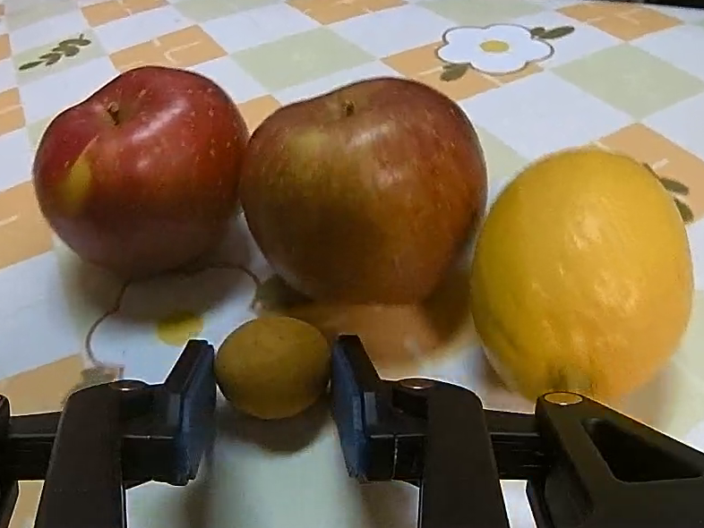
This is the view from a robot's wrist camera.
| required jaw opening for the red apple at (136, 168) | 0.064 metres. |
| the red apple at (136, 168) observed depth | 0.176 metres. |
| true distance the lemon at (579, 290) to the red apple at (136, 168) | 0.114 metres. |
